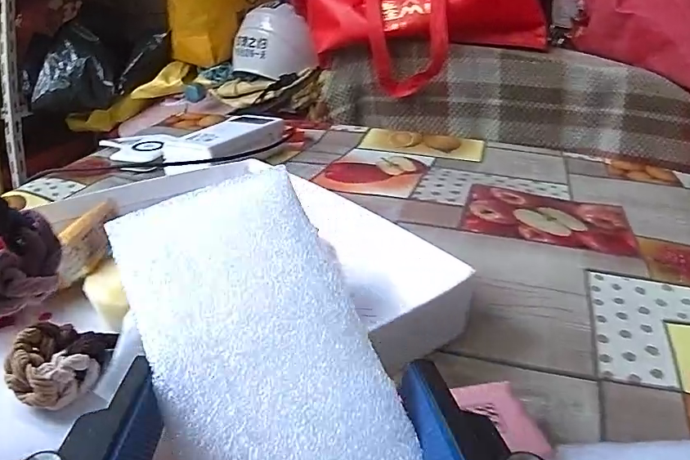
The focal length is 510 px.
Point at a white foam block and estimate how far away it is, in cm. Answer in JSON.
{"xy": [287, 422], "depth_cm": 10.0}
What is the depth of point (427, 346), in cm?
25.2
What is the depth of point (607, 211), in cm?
41.9
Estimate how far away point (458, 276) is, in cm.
26.4
